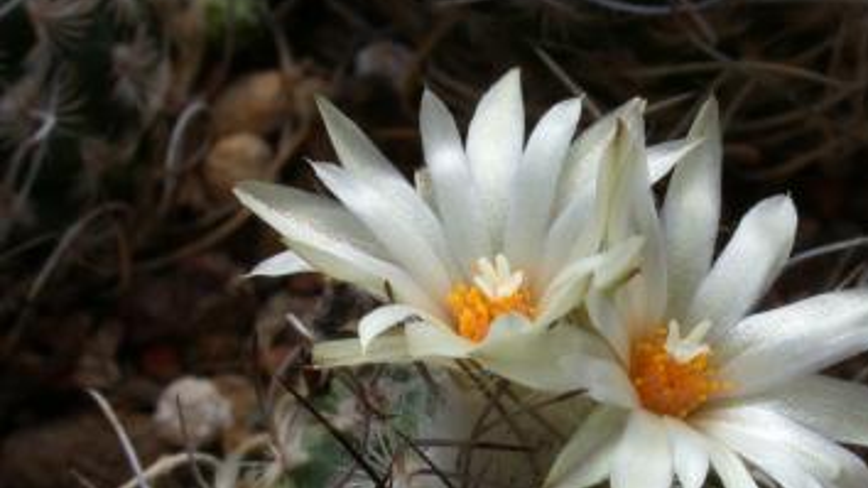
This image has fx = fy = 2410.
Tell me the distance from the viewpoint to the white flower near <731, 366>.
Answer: 0.171 m or so.
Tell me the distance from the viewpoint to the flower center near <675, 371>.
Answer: 0.167 m or so.
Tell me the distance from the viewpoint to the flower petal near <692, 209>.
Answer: 0.172 m or so.
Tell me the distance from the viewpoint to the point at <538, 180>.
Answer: 0.169 m or so.
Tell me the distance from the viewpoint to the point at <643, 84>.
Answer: 0.232 m or so.
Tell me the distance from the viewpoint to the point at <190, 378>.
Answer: 0.235 m or so.
